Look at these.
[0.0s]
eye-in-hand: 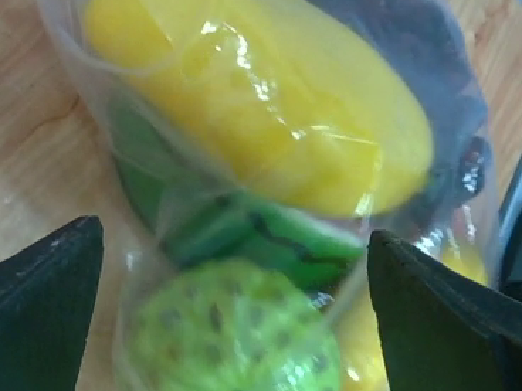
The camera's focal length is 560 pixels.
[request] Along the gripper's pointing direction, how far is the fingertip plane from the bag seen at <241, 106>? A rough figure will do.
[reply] roughly 3 cm
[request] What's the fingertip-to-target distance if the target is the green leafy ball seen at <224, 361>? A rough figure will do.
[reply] roughly 5 cm
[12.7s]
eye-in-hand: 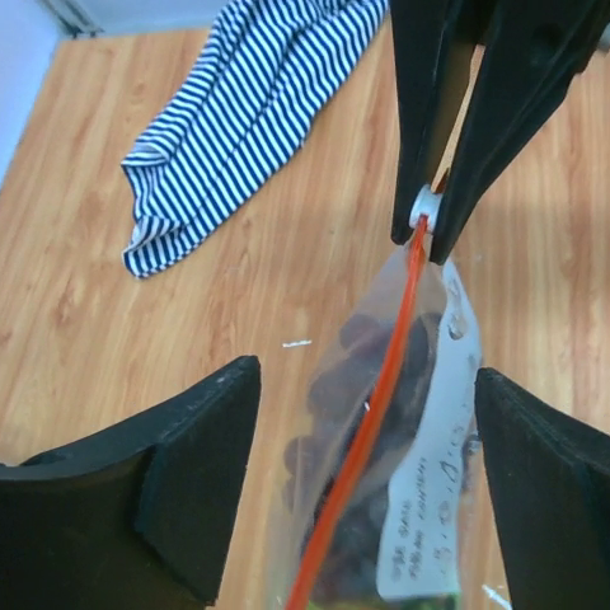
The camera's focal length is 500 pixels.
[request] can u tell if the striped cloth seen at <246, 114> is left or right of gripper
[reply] left
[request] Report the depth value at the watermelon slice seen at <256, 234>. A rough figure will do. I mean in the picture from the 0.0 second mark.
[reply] roughly 19 cm
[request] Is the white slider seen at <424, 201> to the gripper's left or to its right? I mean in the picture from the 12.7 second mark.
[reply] right
